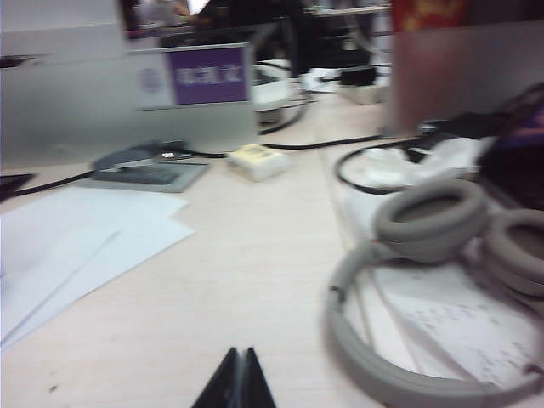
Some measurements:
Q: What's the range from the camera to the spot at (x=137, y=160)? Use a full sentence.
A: From the viewpoint of this photo, the spot at (x=137, y=160) is 556 mm away.
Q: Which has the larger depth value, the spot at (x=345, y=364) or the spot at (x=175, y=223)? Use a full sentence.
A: Of the spot at (x=345, y=364) and the spot at (x=175, y=223), the more remote from the camera is the spot at (x=175, y=223).
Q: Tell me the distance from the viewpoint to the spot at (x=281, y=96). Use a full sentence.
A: The distance from the camera to the spot at (x=281, y=96) comes out to 739 mm.
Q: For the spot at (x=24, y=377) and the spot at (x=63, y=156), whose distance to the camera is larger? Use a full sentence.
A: As for the spot at (x=24, y=377) and the spot at (x=63, y=156), the farther away is the spot at (x=63, y=156).
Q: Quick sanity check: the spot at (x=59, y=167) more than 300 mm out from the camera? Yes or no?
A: Yes.
